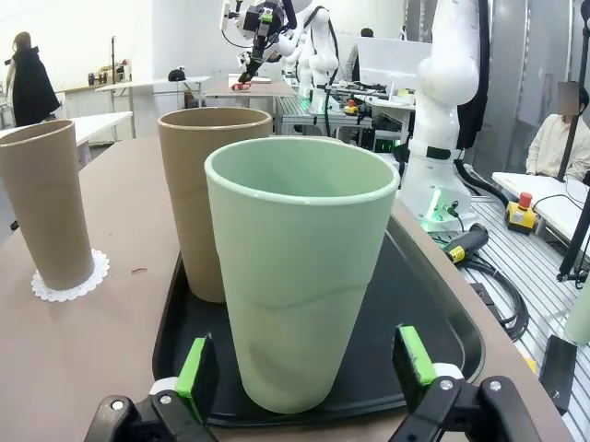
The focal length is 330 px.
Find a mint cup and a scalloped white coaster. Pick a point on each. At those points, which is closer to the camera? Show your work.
Mint cup: at (300, 277), depth ≈ 12.9 cm
Scalloped white coaster: at (72, 295), depth ≈ 27.4 cm
Compare the depths: 12.9 < 27.4
Answer: mint cup
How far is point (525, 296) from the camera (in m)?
0.525
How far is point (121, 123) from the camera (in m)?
3.337
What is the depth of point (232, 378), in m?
0.219
